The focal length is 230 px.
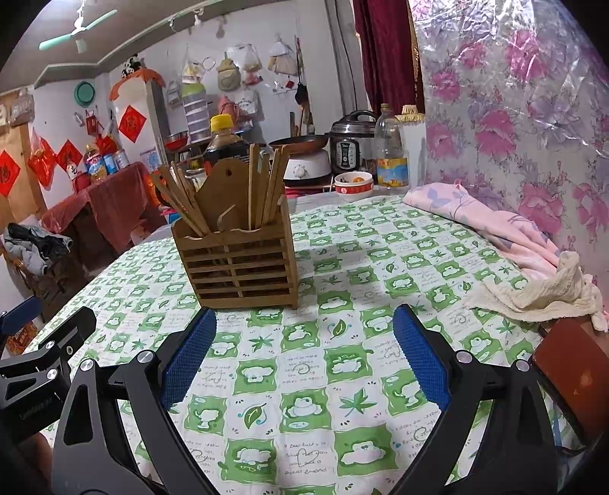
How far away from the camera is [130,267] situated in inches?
19.32

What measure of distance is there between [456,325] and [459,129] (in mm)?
483

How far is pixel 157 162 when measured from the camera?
200.3 centimetres

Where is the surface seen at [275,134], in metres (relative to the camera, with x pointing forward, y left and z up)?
(2.277, 0.316, 1.154)

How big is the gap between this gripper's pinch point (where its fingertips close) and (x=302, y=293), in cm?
19.9

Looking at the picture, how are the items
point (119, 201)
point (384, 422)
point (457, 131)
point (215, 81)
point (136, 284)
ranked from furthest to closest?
point (215, 81)
point (119, 201)
point (457, 131)
point (136, 284)
point (384, 422)

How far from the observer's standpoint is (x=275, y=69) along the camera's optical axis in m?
1.879

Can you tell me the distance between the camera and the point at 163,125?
2005 mm

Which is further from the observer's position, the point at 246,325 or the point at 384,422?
the point at 246,325

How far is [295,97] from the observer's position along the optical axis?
6.723 feet

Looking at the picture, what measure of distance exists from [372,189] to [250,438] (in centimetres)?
67.4

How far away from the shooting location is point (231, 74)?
1.850 metres

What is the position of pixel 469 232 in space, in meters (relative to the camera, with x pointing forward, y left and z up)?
(0.395, -0.338, 0.024)

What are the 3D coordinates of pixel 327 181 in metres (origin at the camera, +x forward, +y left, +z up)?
(0.933, -0.091, 0.253)

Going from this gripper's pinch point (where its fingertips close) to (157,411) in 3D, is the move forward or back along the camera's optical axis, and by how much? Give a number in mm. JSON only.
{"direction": "back", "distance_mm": 87}

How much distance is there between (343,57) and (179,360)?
2475mm

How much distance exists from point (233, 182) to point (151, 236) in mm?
672

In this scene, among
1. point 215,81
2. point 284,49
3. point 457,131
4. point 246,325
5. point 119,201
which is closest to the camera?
point 246,325

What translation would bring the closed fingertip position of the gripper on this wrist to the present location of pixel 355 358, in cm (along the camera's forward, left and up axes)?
(8.2, -4.9, -7.8)

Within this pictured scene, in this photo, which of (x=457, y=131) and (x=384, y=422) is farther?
(x=457, y=131)

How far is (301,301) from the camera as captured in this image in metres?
0.311

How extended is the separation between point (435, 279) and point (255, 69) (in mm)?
2518

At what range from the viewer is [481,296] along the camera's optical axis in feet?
0.762

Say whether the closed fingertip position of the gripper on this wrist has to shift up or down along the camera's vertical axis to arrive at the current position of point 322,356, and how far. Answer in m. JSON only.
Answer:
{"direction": "down", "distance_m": 0.079}

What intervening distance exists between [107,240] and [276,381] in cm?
190.2

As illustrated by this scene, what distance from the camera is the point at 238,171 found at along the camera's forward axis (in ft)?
0.955

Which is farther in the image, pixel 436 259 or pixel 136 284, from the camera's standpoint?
pixel 136 284
